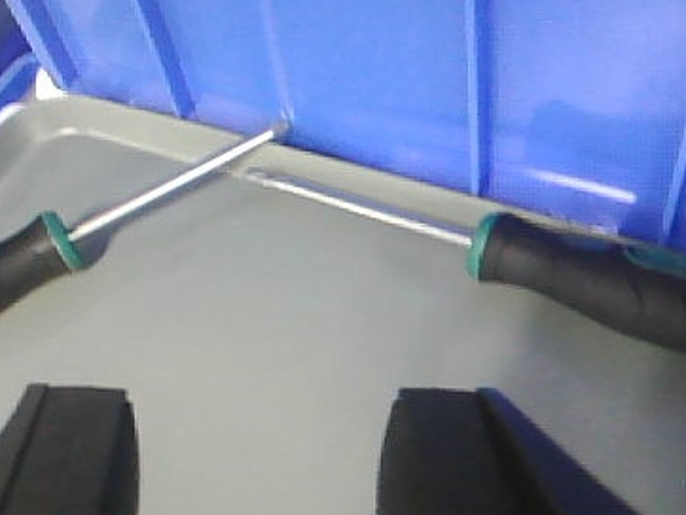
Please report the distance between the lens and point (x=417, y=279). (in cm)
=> 35.5 centimeters
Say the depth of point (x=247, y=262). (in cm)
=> 37.0 centimeters
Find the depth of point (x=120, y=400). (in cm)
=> 10.6 centimeters
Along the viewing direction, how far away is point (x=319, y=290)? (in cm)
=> 35.8 centimeters
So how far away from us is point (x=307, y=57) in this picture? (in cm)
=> 34.6 centimeters
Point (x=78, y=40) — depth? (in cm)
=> 40.7 centimeters
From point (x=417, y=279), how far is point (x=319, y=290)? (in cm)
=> 3.7 centimeters
